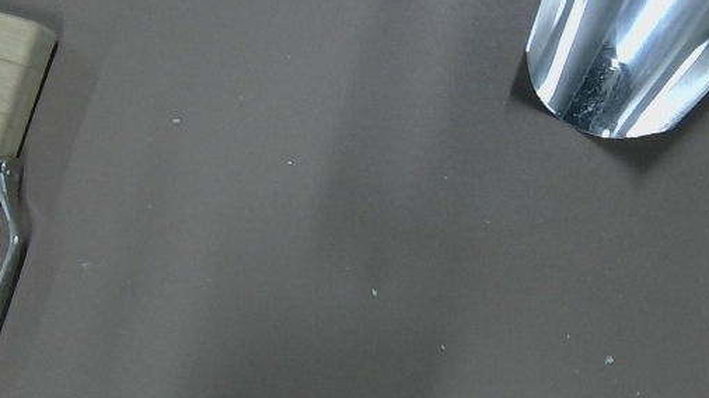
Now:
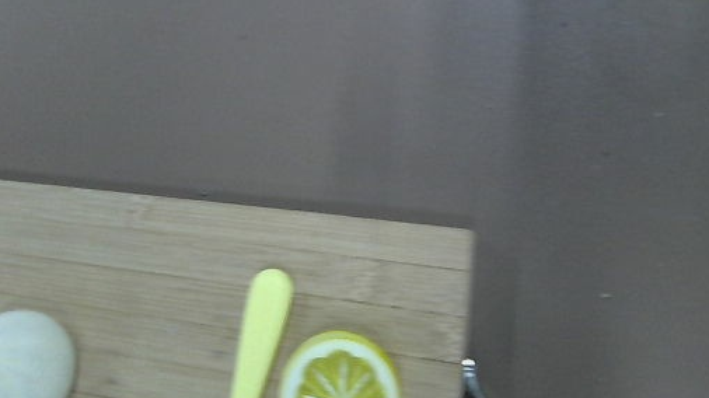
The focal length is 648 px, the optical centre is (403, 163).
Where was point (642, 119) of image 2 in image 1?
out of view
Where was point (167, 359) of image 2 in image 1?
out of view
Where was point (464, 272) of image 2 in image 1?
[17, 66]
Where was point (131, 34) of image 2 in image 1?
out of view
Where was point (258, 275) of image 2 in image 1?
out of view
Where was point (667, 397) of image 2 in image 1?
[211, 234]
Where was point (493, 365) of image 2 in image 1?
[43, 176]
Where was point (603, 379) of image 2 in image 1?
[151, 206]
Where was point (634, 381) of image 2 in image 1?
[181, 213]
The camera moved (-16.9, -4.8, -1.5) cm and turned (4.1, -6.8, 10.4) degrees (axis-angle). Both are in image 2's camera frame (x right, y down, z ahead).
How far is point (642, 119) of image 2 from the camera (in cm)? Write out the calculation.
In image 1: out of view, so can't triangulate
Depth ≈ 33.4 cm
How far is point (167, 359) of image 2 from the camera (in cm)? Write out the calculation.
In image 1: out of view, so can't triangulate
Depth ≈ 34.3 cm
